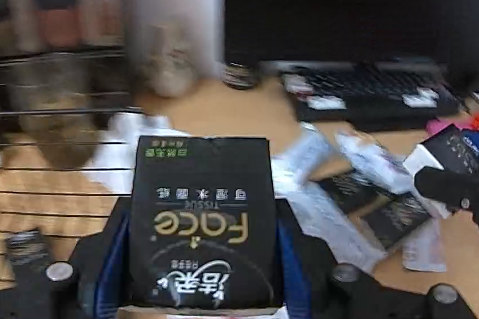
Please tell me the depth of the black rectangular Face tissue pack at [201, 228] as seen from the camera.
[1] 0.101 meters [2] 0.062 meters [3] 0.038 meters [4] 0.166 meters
[1]

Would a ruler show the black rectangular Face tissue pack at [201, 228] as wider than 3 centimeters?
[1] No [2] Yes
[2]

